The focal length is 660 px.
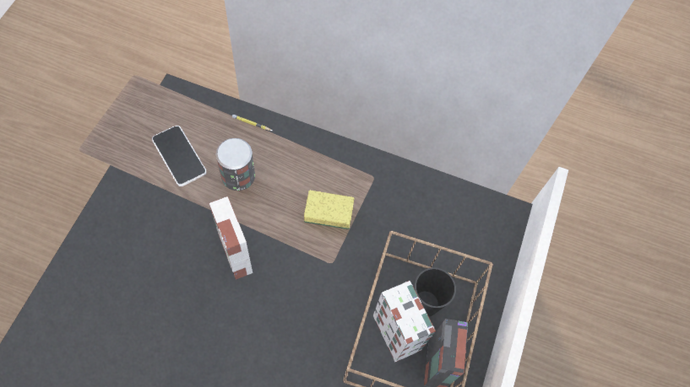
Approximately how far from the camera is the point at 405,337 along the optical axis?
1.162 meters

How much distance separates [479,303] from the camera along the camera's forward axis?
136.4 cm

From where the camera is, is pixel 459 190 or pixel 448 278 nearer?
pixel 448 278

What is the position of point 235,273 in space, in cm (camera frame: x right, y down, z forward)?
(-22.1, 16.1, 132.4)

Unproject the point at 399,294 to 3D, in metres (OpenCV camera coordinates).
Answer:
(0.098, 0.184, 1.195)

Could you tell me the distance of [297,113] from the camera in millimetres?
2150

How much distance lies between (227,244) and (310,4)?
746 millimetres

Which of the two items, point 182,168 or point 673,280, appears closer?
point 182,168

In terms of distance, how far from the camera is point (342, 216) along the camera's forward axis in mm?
1398

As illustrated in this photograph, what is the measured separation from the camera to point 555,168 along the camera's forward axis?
230.0 cm

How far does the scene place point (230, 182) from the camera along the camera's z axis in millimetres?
1406

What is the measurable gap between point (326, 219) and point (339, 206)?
43mm

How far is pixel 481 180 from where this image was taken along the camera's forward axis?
2.096 m

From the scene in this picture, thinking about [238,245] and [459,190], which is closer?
[238,245]

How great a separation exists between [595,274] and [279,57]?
1225 millimetres

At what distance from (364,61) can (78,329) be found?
981 millimetres

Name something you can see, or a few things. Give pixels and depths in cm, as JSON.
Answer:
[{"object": "box", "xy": [403, 321], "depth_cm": 117.4}, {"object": "sponge", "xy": [328, 209], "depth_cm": 140.2}, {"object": "cup", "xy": [435, 289], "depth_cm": 134.3}]

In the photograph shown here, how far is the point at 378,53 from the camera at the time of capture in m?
1.732
